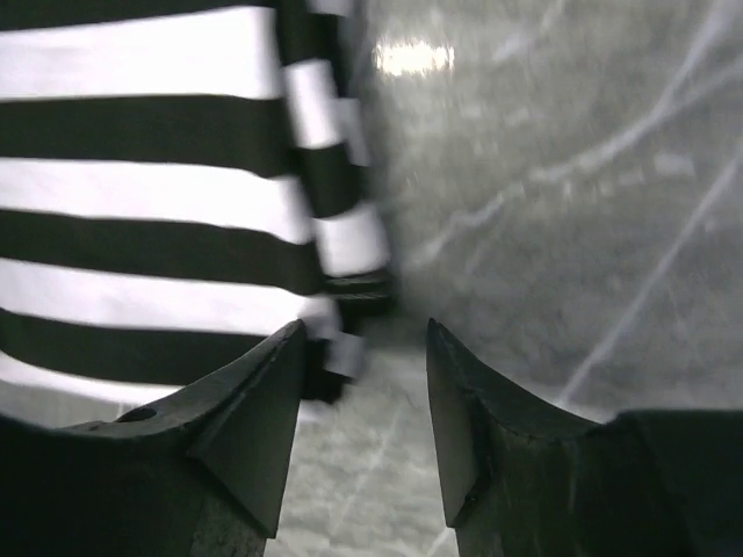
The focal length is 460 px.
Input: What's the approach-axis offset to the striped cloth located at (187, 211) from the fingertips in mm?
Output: 27 millimetres.
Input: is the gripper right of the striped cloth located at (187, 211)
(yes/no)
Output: Yes.
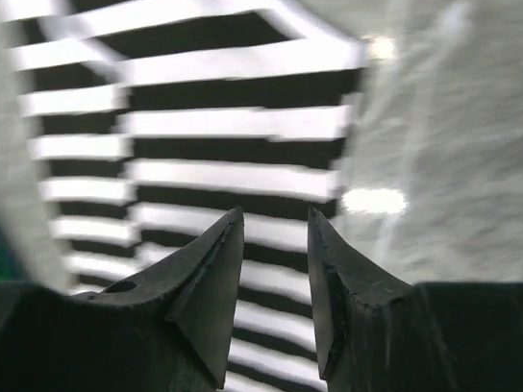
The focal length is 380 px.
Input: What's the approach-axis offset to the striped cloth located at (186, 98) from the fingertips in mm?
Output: 122 millimetres.
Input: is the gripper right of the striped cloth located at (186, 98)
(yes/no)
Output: Yes.
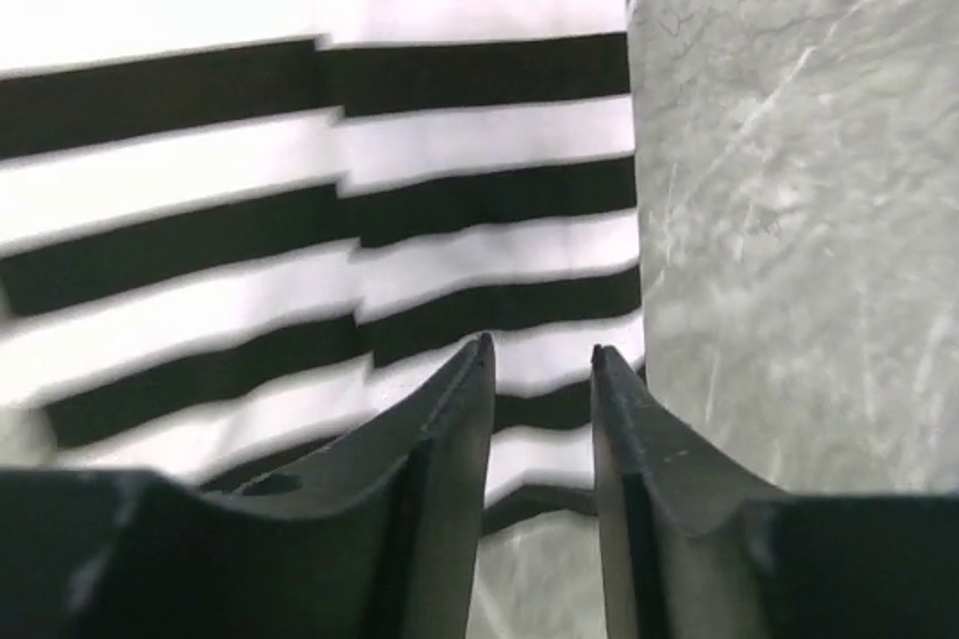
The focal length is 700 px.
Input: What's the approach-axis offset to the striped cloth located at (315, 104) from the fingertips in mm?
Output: 79 millimetres.
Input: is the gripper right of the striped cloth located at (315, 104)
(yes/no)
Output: Yes.
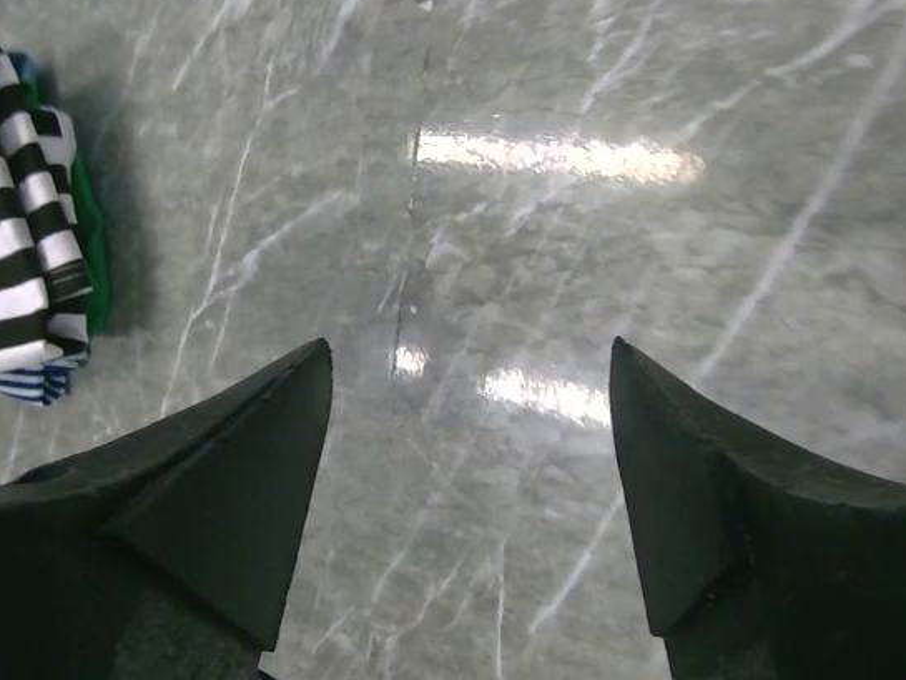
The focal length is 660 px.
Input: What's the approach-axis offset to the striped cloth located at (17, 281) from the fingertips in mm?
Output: 169 millimetres.
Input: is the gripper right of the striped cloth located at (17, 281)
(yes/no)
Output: Yes.
